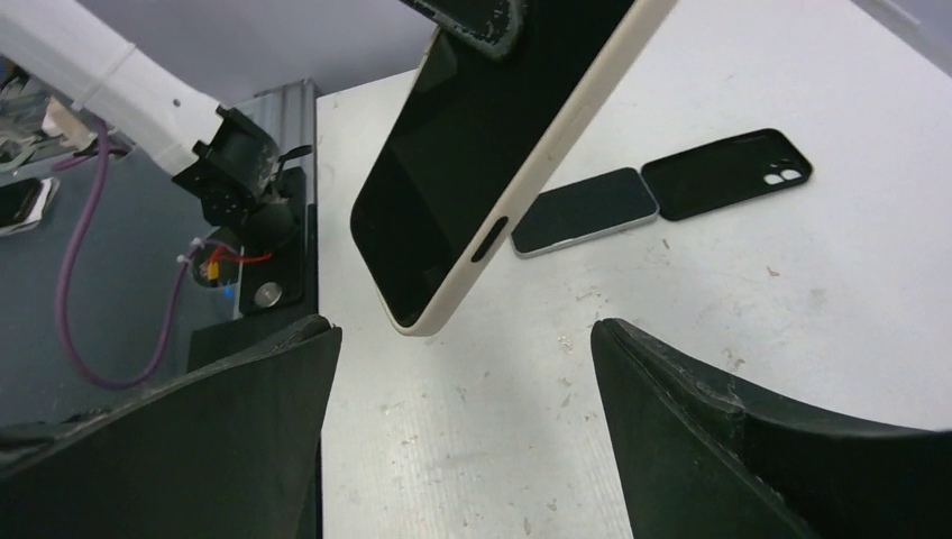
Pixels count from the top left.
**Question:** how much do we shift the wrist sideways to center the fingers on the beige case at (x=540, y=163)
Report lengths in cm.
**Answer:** right by 2.3

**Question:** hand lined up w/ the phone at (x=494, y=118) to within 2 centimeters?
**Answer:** no

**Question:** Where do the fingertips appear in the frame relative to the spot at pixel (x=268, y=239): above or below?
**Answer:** below

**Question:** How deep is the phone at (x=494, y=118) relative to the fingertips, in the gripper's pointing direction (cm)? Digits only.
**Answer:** 5.1

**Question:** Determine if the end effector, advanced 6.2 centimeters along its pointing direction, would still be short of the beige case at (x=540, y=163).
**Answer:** no

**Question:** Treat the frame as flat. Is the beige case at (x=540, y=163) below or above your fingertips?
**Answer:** above

